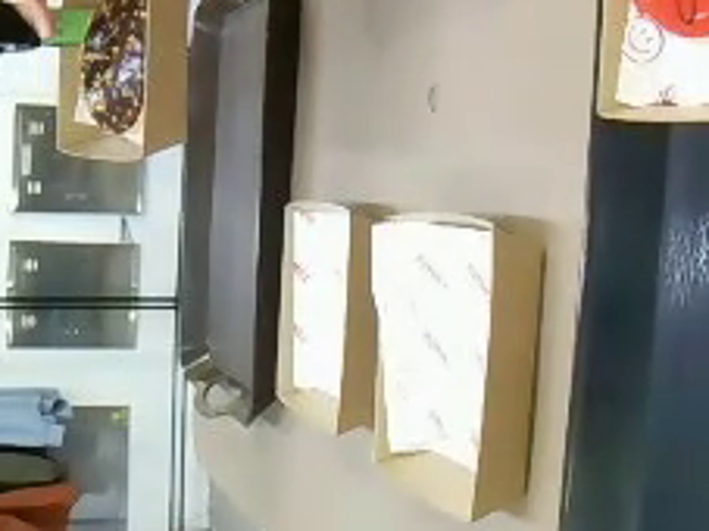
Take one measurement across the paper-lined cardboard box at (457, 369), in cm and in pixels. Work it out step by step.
Physical size: about 15.1 cm
Opposite edges: (457, 217), (457, 516)
Apparent size = 516 - 217 = 299 px
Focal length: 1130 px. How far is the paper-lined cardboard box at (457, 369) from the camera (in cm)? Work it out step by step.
Depth = focal length * physical size / apparent size = 1130 * 15.1 / 299 = 57.1 cm
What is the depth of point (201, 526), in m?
4.697
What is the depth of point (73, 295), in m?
4.417
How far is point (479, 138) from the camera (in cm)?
57.5
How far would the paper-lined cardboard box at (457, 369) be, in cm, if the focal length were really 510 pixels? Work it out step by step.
Depth = focal length * physical size / apparent size = 510 * 15.1 / 299 = 25.8 cm
